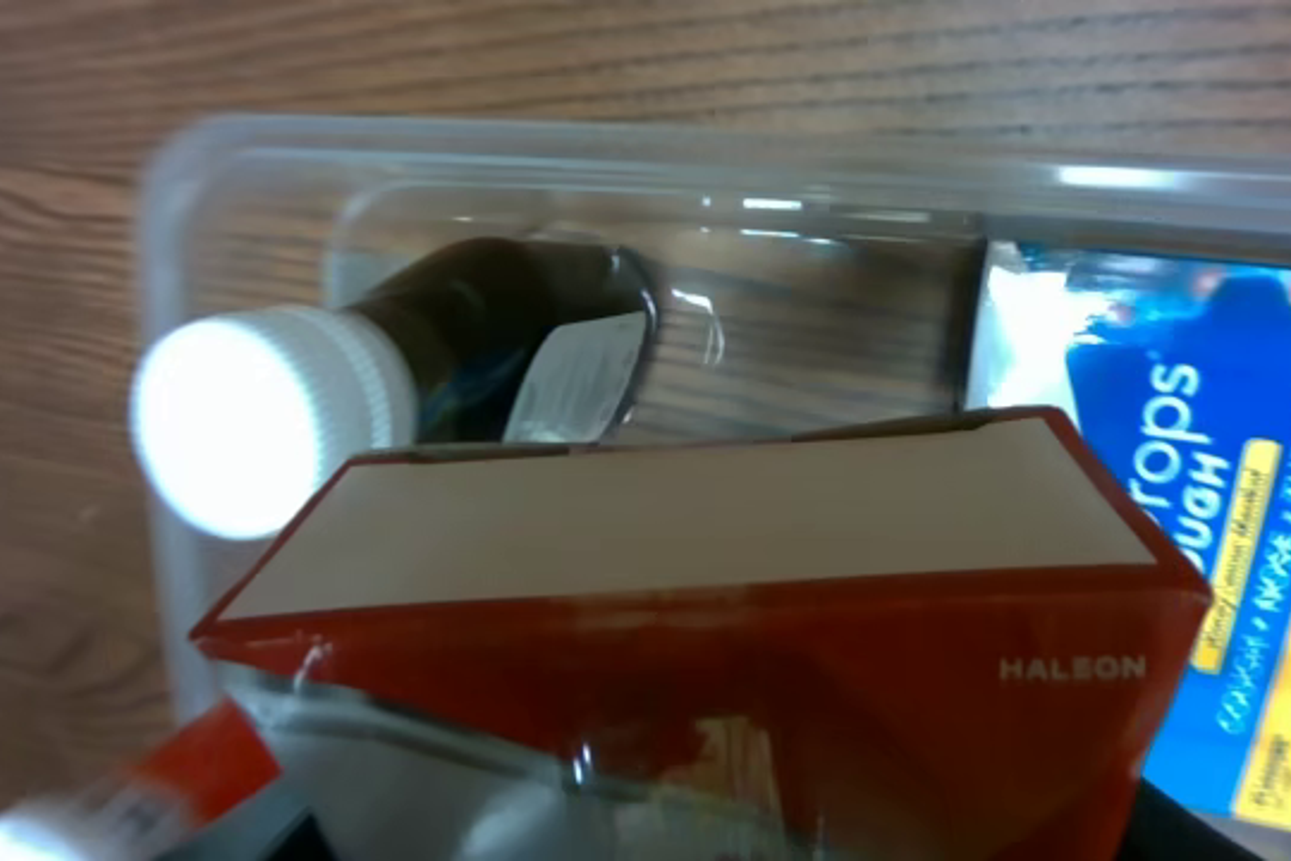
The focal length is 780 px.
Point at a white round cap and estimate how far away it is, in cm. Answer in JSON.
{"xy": [271, 391], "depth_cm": 9.6}
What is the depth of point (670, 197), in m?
0.20
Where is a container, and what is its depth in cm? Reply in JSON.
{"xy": [806, 237], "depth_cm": 19.0}
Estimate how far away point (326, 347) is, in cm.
10.1
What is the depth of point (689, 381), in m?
0.20
